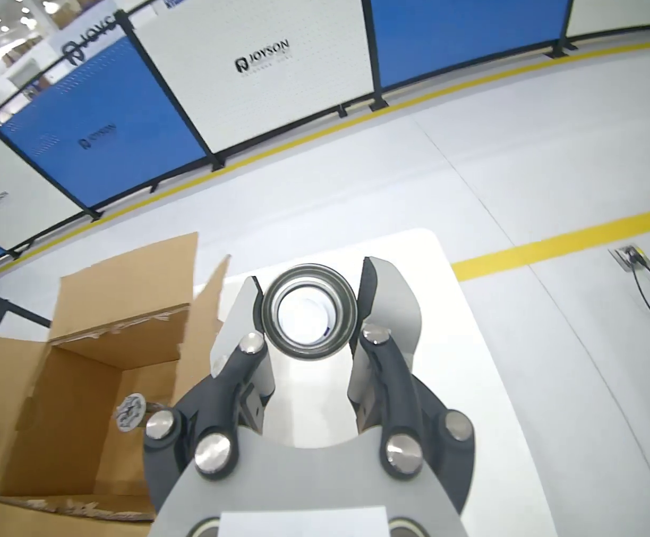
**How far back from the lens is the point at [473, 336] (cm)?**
36.3 centimetres

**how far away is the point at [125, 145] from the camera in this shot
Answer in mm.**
2062 millimetres

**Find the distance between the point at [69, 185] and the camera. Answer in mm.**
2207 millimetres

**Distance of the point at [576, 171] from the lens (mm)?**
1190 millimetres

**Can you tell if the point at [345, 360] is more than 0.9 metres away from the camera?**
no

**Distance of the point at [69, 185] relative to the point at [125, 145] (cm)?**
73.5 centimetres

